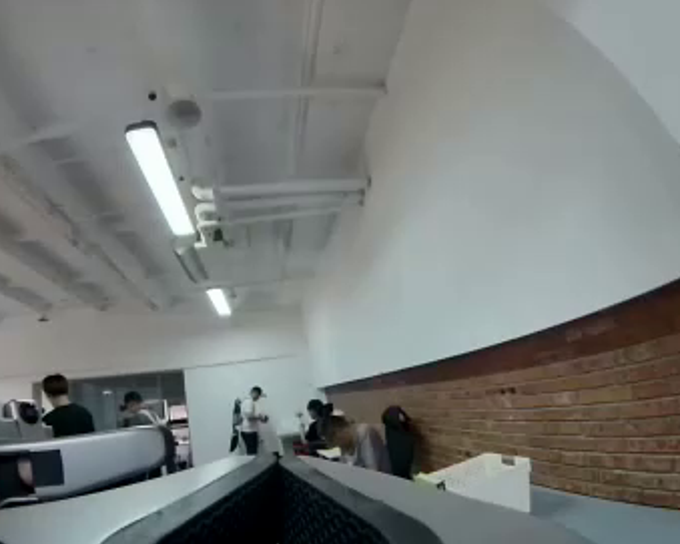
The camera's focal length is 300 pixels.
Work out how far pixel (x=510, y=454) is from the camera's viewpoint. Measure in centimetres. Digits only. 128.6
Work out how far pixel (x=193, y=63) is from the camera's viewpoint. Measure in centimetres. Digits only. 164.2
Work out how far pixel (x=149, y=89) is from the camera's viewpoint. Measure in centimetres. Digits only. 168.6
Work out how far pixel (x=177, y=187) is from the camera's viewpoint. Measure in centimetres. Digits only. 199.1
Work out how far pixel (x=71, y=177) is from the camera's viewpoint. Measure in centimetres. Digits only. 203.7
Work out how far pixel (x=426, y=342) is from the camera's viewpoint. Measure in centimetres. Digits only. 181.5
